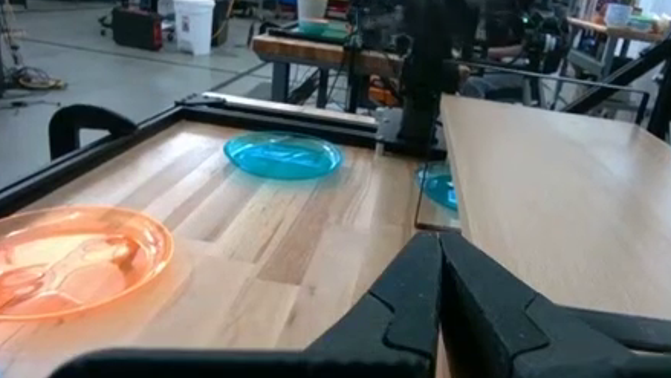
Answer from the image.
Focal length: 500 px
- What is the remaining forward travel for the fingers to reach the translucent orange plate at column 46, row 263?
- Roughly 24.6 cm.
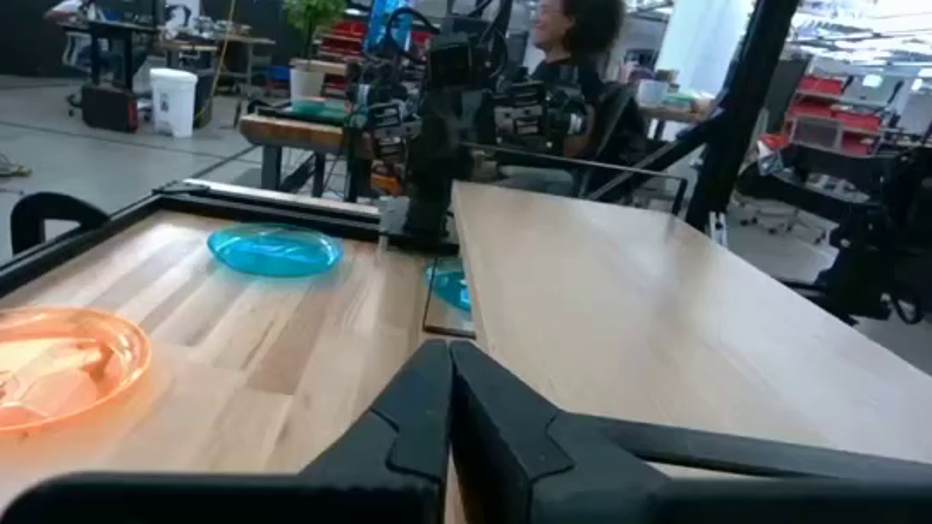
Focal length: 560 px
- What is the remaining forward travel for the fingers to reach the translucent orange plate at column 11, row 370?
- Roughly 24.8 cm.
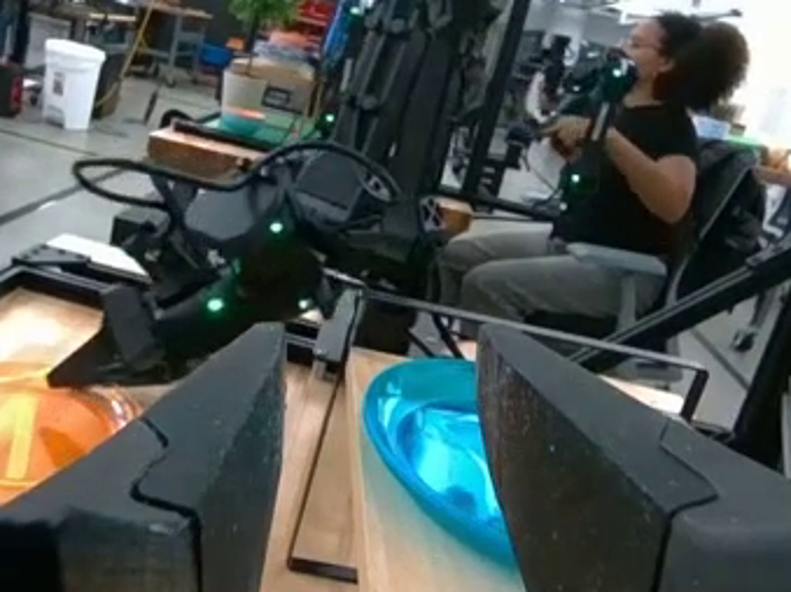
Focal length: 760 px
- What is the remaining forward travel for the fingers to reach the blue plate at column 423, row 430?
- Roughly 19.1 cm.
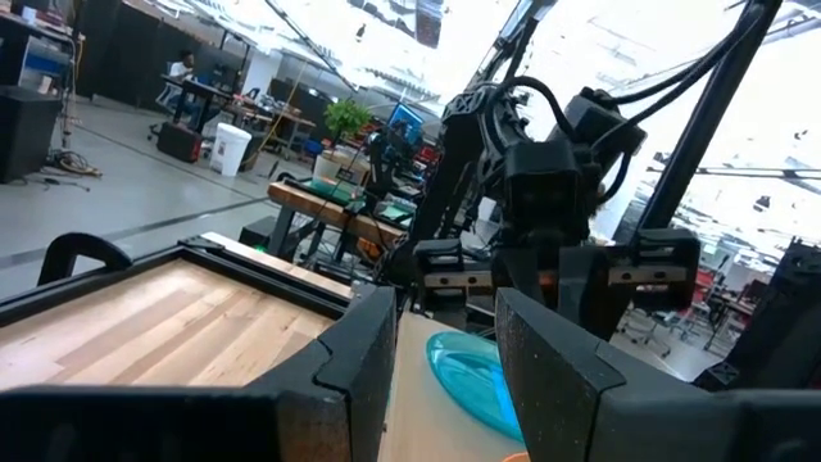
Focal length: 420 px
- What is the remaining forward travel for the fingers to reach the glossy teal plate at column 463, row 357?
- Roughly 23.1 cm.
